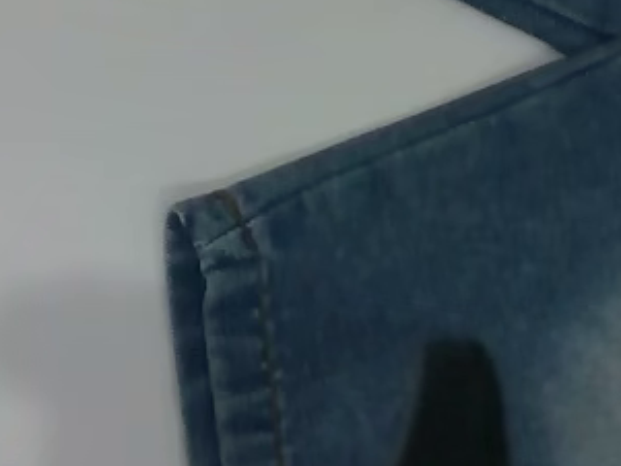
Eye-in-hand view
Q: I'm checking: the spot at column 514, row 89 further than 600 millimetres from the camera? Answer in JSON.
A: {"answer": false}
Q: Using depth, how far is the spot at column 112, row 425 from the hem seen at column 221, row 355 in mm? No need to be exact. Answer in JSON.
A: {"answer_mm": 32}
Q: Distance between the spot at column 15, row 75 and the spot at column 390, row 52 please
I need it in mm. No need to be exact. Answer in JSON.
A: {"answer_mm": 99}
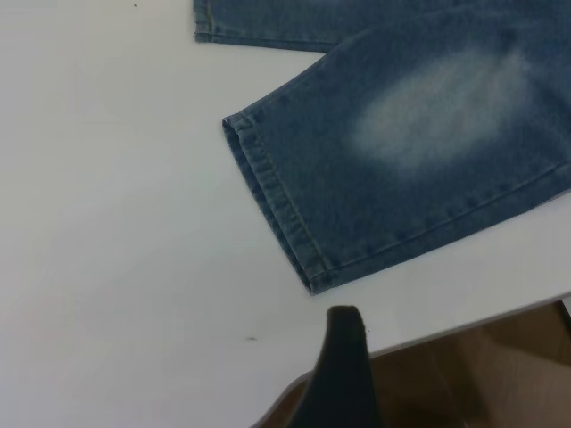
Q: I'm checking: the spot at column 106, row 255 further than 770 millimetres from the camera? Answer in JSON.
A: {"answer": false}
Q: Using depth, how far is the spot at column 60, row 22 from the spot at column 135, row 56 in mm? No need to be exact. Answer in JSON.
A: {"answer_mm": 97}
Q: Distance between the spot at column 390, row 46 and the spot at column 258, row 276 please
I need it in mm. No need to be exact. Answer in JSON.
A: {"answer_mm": 241}
